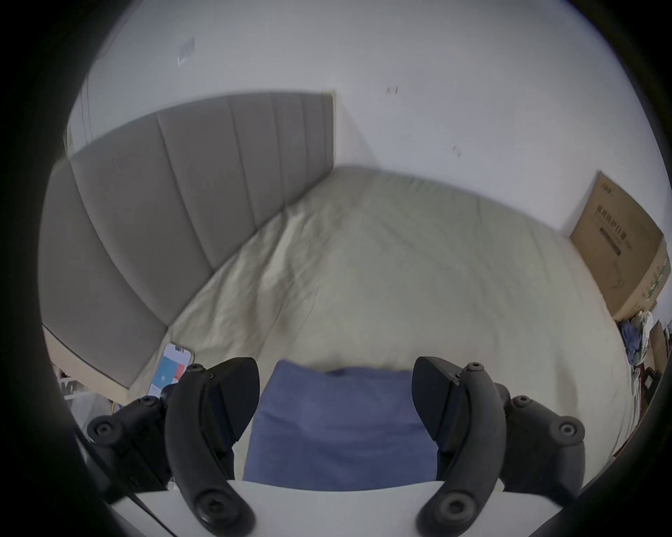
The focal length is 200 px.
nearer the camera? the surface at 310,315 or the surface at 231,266 the surface at 310,315
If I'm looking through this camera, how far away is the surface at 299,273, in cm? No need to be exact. 41 cm
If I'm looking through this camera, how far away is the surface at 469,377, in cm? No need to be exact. 7 cm
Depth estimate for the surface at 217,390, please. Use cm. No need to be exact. 6 cm
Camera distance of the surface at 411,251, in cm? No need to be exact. 46 cm
